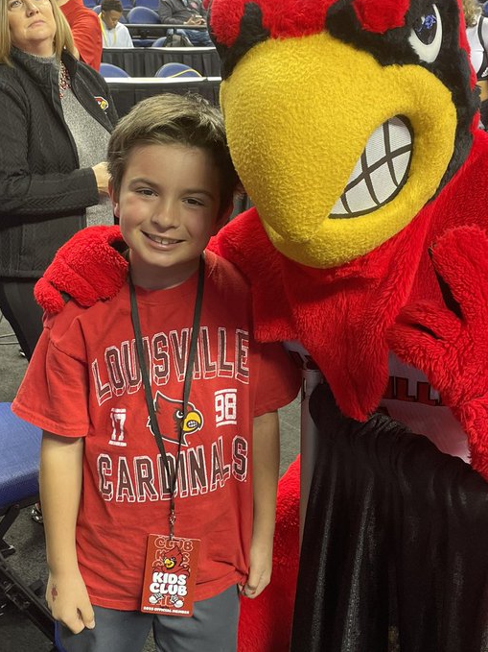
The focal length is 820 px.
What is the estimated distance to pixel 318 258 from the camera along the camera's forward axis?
0.70m

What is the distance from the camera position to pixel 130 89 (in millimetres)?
5652

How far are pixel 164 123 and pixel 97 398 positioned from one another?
403 mm

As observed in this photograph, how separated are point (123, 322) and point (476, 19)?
277 centimetres

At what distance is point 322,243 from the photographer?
2.24ft

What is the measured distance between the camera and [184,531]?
3.99 ft

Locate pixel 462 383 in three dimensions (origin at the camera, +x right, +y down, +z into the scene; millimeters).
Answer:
(196, 51, 739)

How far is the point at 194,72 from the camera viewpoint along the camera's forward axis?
231 inches

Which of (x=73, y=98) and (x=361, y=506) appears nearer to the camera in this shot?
(x=361, y=506)

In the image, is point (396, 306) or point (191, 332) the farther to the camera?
point (191, 332)

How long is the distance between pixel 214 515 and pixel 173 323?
0.29 m

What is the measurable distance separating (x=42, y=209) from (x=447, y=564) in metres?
1.55

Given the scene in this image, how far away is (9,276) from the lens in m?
2.14

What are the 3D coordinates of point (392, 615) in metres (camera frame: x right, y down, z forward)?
(0.15, 0.30, 0.87)

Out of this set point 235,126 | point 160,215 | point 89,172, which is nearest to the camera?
point 235,126

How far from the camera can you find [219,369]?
3.85ft

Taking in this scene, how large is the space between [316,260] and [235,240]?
1.08ft

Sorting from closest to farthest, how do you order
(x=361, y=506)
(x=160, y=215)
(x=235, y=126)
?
(x=235, y=126) → (x=361, y=506) → (x=160, y=215)

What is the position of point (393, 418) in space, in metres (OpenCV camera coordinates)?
(0.17, 0.11, 0.95)

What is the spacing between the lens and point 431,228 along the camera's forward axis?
796 millimetres

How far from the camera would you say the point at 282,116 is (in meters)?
0.63

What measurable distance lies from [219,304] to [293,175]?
52 centimetres

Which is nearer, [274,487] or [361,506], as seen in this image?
[361,506]
